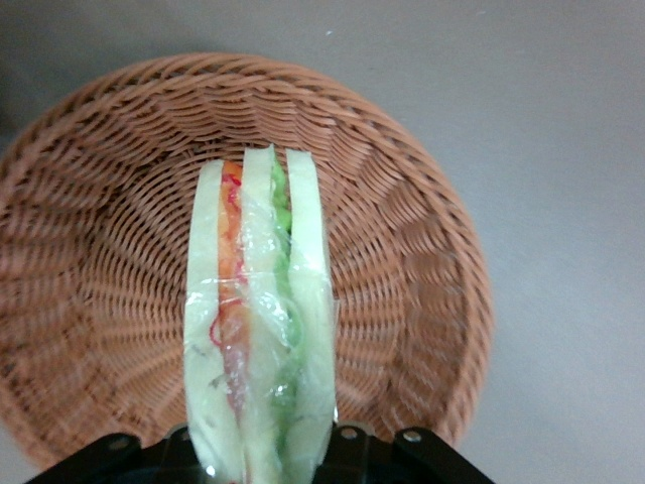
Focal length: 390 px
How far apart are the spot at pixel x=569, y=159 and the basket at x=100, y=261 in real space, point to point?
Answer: about 30.2cm
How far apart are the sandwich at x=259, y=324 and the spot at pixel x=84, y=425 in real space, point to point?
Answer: about 19.4cm
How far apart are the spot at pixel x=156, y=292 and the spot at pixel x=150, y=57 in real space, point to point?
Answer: about 14.6cm
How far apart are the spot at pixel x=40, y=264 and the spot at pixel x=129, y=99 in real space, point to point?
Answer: about 10.8cm
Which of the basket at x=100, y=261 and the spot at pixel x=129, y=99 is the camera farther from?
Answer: the basket at x=100, y=261
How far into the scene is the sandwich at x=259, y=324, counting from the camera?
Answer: about 10.6cm
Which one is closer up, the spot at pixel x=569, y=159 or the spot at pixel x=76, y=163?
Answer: the spot at pixel x=76, y=163
